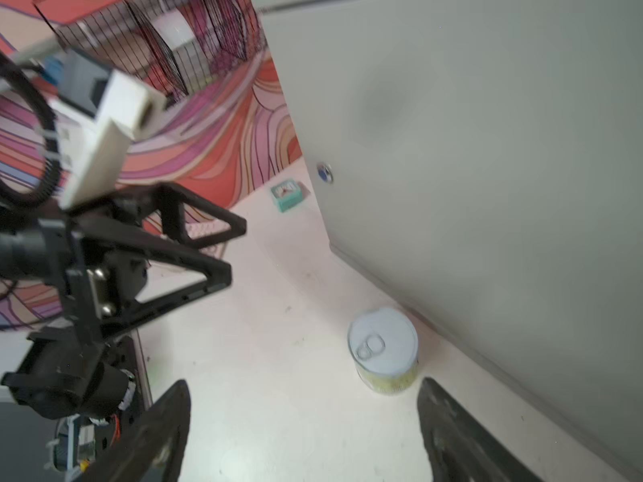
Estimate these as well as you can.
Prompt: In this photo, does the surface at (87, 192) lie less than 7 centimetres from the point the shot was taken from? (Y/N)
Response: N.

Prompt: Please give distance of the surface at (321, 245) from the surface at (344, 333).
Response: Roughly 16.5 centimetres.

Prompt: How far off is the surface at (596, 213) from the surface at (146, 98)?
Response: Roughly 25.2 centimetres.

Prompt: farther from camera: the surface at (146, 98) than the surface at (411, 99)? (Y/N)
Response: N.

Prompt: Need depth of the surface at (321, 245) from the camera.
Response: Roughly 49.8 centimetres.

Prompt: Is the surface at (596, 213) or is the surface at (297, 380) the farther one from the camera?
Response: The surface at (297, 380).

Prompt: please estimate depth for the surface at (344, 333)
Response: Roughly 38.1 centimetres.

